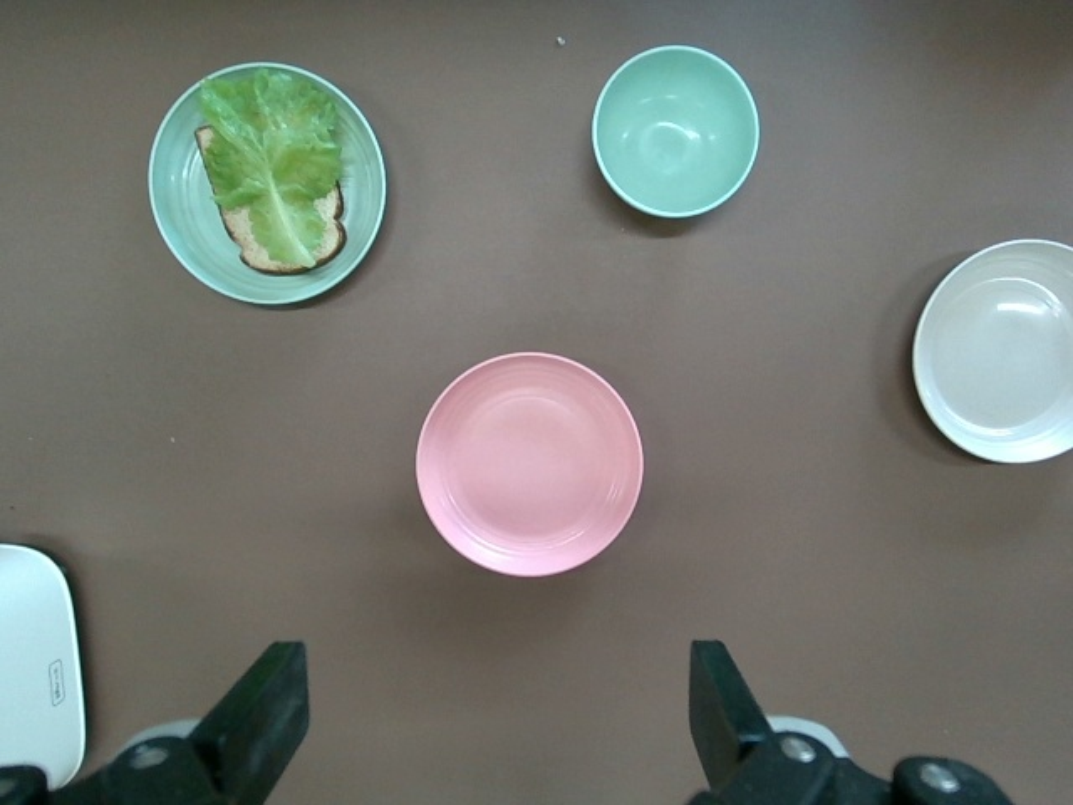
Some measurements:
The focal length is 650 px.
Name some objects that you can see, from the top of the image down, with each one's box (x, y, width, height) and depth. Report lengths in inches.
- green bowl: [592, 45, 167, 173], 21.8 in
- light green plate: [149, 62, 237, 243], 22.0 in
- green lettuce leaf: [200, 69, 142, 198], 21.0 in
- bread slice: [194, 126, 151, 149], 21.5 in
- white bowl: [912, 240, 161, 223], 22.7 in
- pink plate: [417, 352, 227, 225], 23.2 in
- white plastic device: [0, 543, 86, 245], 21.6 in

